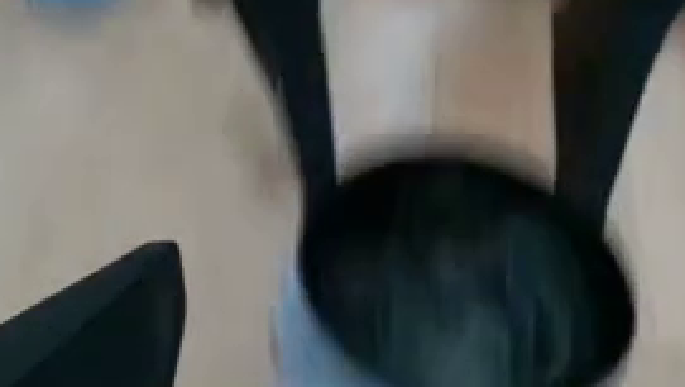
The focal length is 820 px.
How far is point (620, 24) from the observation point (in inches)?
7.66

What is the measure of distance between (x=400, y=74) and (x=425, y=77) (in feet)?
0.042

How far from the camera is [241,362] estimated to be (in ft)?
0.940

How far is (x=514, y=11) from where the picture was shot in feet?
1.488

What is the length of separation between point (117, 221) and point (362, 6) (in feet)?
0.612

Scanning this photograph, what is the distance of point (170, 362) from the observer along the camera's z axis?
0.100 m

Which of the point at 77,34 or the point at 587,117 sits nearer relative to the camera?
the point at 587,117

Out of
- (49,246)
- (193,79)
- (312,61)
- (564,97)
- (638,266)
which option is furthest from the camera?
(193,79)

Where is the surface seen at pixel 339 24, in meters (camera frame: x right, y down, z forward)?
(-0.001, -0.088, 0.421)

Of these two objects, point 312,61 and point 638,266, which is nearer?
point 312,61

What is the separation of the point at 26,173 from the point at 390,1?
0.212 meters

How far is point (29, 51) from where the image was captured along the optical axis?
37.3 centimetres

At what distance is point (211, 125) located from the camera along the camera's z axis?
0.359 m

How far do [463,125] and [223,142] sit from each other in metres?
0.112

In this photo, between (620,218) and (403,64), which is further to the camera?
(403,64)

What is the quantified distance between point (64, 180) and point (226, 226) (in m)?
0.066

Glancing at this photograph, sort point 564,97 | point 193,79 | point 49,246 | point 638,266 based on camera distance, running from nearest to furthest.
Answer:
point 564,97
point 49,246
point 638,266
point 193,79

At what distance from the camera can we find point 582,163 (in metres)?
0.206

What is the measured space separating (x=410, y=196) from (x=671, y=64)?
1.141ft

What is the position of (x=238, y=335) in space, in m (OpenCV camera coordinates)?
(-0.036, 0.049, 0.294)

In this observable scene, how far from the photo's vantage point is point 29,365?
0.073 metres

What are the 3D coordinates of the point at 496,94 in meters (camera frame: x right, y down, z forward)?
(0.077, -0.049, 0.402)

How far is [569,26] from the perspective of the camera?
21.5 cm
